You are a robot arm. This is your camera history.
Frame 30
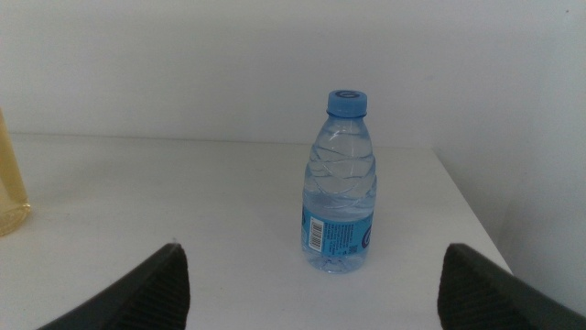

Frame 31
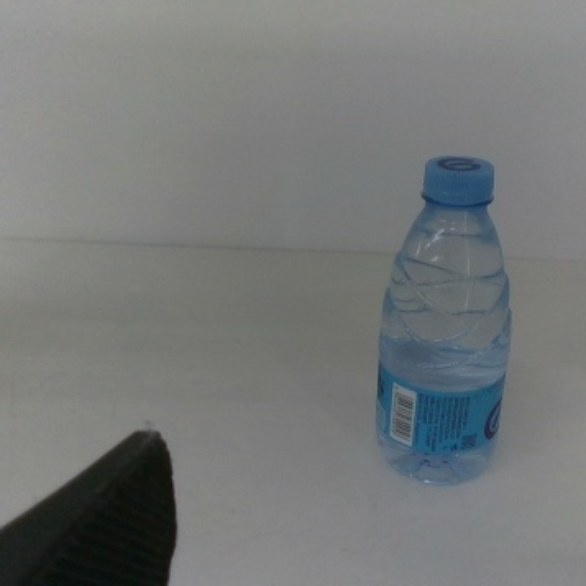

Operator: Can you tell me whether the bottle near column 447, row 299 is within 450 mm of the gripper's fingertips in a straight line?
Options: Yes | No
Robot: Yes
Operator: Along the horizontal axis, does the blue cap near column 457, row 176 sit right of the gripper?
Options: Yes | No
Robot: Yes
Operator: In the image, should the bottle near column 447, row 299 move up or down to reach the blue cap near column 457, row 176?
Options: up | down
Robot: up
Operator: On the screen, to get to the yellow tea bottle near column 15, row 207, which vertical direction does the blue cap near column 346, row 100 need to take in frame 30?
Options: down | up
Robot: down
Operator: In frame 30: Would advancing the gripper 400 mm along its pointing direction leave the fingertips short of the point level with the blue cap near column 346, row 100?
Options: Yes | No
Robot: No
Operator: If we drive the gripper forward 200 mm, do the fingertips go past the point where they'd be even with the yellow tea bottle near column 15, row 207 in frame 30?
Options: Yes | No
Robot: No
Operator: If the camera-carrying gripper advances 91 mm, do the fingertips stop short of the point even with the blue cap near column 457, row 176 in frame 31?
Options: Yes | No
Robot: Yes
